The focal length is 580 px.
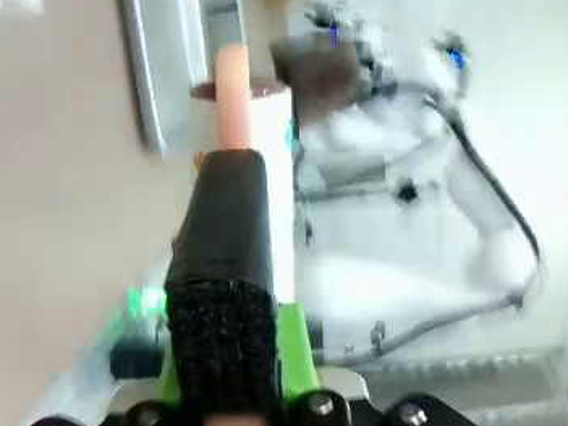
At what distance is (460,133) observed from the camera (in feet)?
3.612

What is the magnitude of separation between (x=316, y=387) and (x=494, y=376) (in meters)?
4.510

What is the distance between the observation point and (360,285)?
3.386ft

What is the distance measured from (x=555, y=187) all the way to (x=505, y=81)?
2.678ft

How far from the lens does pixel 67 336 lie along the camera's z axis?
0.563 m

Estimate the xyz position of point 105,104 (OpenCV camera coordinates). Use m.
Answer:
(-0.215, -0.132, 0.678)

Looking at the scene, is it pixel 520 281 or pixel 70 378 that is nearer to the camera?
pixel 70 378

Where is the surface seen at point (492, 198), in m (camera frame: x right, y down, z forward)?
(0.394, -0.026, 1.055)

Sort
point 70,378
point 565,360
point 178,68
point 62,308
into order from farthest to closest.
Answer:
point 565,360 > point 178,68 > point 70,378 > point 62,308

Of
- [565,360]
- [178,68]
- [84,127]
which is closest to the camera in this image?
[84,127]

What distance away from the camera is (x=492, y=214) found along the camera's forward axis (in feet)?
3.443

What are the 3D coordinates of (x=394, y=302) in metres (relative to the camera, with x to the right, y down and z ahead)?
(0.199, 0.160, 1.034)

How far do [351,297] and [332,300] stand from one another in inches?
1.40

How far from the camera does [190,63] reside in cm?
102.1

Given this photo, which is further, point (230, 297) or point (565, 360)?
point (565, 360)

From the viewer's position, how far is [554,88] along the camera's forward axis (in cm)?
360.5

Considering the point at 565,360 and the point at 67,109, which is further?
the point at 565,360

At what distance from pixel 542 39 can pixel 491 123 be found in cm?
67.8

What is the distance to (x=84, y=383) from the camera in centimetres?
85.9

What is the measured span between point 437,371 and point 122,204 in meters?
4.047

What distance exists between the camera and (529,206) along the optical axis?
3.878m

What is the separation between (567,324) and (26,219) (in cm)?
440.0

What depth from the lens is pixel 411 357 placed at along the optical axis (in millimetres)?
4399
